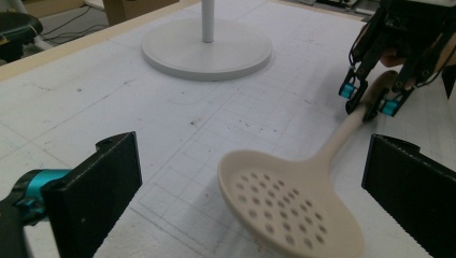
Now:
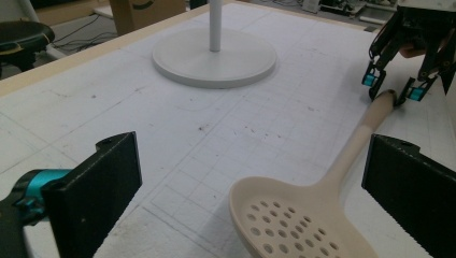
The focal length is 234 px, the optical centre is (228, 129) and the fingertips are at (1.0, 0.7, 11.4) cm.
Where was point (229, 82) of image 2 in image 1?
[223, 74]
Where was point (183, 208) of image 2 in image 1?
[173, 207]
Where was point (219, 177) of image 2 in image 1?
[212, 175]
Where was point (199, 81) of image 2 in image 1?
[191, 73]
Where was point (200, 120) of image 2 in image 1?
[192, 114]
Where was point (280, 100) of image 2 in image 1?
[275, 93]
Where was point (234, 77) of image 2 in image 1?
[228, 69]
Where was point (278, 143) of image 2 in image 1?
[273, 138]
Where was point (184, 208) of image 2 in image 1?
[174, 207]
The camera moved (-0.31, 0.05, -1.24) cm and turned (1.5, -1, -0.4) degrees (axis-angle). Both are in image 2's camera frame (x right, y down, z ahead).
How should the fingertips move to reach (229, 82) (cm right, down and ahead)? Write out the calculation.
Same point in image 1: (223, 74)
Lens distortion: small
With the camera's turn undone = (223, 74) rotated by (-1.5, 1, 0.4) degrees = (227, 80)
Shift in x = 227 − 229 = -2 px, too small to triangulate
Depth by eye ≈ 32.6 cm
Right of the camera = (x − centre x) × depth ÷ focal length = (229 − 228) × 32.6 ÷ 234 = 0.1 cm
Down from the camera = (y − centre y) × depth ÷ focal length = (82 − 129) × 32.6 ÷ 234 = -6.5 cm
From the fingertips = (right, down, depth) − fingertips = (0.1, -6.5, 32.6) − (1.0, 0.7, 11.4) = (-0.9, -7.2, 21.2) cm
Between the fingers? no
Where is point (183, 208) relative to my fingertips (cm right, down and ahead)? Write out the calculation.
Same point in image 1: (173, 207)
Lens distortion: small
With the camera's turn undone = (173, 207) rotated by (-1.5, 1, 0.4) degrees = (176, 213)
Shift in x = 176 − 183 = -7 px, too small to triangulate
Depth by eye ≈ 19.3 cm
Right of the camera = (x − centre x) × depth ÷ focal length = (183 − 228) × 19.3 ÷ 234 = -3.7 cm
Down from the camera = (y − centre y) × depth ÷ focal length = (208 − 129) × 19.3 ÷ 234 = 6.5 cm
From the fingertips = (right, down, depth) − fingertips = (-3.7, 6.5, 19.3) − (1.0, 0.7, 11.4) = (-4.7, 5.8, 7.9) cm
Between the fingers? no
